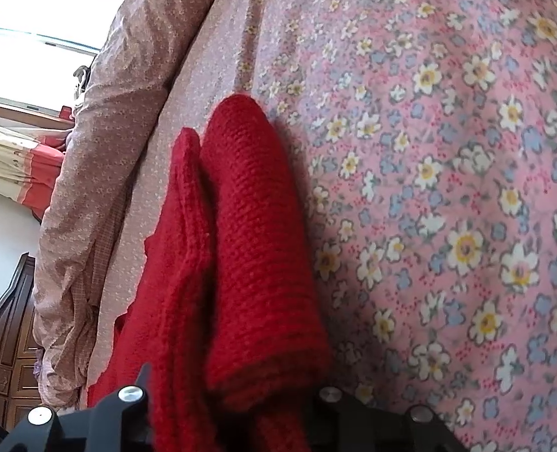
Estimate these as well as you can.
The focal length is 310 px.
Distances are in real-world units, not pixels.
As the crow flies, the point at <51, 219> to the point at <379, 64> is sixty-five centimetres.
In the real scene, the point at <77, 236> and the point at <338, 240> are separated by fifty-nine centimetres, point to point.
The distance from the camera to the point at <292, 3> is eighteen centimetres.
Measured from the camera, the point at <338, 240> is eleven centimetres away.
Measured point to point, the point at <216, 39> and the point at <292, 3> are twenty centimetres apart.
As far as I can tell, the point at <276, 294> is eight centimetres from the camera.
